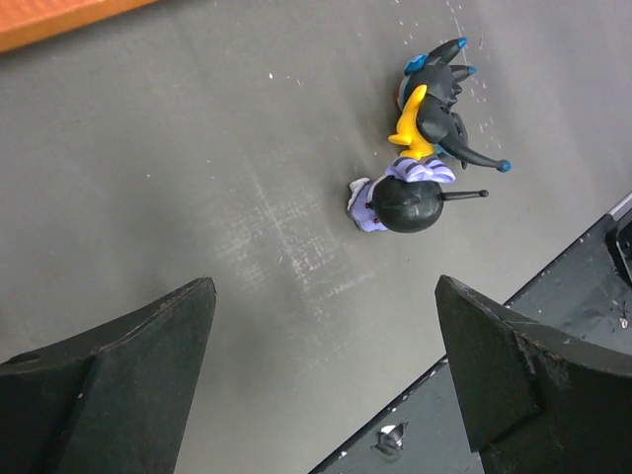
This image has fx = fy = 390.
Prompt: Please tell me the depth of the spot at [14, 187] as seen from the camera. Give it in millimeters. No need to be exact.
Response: 152mm

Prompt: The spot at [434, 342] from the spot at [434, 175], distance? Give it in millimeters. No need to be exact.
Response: 109mm

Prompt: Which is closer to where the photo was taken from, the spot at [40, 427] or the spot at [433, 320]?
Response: the spot at [40, 427]

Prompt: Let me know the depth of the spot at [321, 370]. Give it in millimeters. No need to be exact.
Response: 204mm

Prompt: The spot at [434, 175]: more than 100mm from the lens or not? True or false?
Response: true

